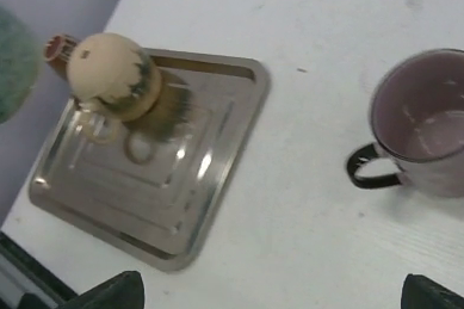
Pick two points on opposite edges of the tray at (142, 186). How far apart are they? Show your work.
Actual size: about 25.8 cm
Edge pixels: (104, 240), (184, 52)
Apparent size = sqrt((184 - 104)^2 + (240 - 52)^2) = 204 px
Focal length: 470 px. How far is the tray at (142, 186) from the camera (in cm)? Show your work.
Depth = focal length * actual size / apparent size = 470 * 25.8 / 204 = 59.4 cm
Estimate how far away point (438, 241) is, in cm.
38.3
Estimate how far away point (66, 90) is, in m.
0.754
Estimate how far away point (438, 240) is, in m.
0.383
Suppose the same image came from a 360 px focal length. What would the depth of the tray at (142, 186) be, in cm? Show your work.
Depth = focal length * actual size / apparent size = 360 * 25.8 / 204 = 45.5 cm
